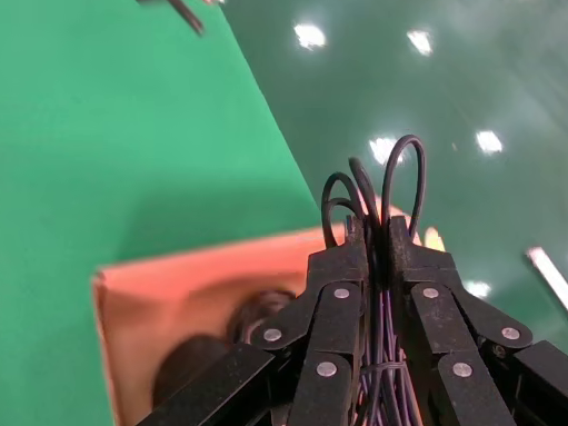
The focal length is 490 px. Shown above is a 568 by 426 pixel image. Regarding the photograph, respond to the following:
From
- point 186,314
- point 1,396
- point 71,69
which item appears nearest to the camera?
point 1,396

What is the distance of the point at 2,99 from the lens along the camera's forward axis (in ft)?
1.323

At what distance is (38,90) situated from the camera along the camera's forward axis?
16.59 inches

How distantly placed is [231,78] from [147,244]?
0.748ft

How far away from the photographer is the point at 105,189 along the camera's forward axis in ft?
1.253

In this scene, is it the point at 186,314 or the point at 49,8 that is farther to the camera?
the point at 49,8

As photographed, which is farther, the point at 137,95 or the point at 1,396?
the point at 137,95

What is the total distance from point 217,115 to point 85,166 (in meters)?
0.137

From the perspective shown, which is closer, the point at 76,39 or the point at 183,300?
the point at 183,300

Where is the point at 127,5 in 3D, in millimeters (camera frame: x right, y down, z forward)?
(-162, -217, 533)

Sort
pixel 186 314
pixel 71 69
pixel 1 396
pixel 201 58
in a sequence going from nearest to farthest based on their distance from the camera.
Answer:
pixel 1 396, pixel 186 314, pixel 71 69, pixel 201 58

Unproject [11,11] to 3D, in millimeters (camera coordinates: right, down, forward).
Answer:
(-241, -180, 467)

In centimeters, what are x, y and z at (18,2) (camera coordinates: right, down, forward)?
(-24.1, -19.2, 47.8)

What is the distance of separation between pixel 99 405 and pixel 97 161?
7.38 inches

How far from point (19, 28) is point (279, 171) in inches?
10.21

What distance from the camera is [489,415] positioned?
7.6 cm

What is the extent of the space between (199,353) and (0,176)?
7.33 inches

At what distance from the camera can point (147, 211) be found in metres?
0.382

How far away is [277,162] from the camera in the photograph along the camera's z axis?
0.463 metres

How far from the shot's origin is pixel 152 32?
0.518 meters

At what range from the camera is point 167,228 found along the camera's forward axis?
0.378m

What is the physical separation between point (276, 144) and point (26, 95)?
20.9 centimetres

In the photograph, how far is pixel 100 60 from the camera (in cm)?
46.7
